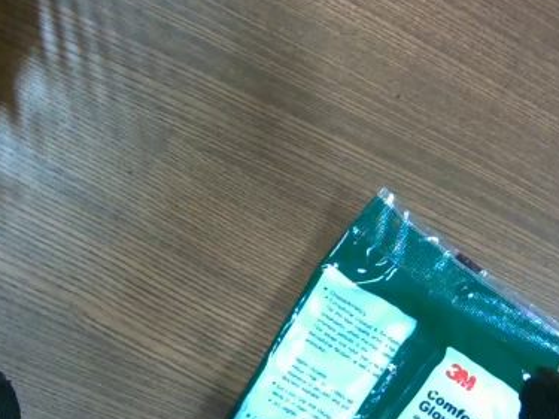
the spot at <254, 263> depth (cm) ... 23.9
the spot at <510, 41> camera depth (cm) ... 27.2
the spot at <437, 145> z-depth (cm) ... 26.0
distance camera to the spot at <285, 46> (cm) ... 25.0
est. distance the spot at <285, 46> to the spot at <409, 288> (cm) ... 13.7
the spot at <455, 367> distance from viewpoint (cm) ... 23.6
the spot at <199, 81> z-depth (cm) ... 24.1
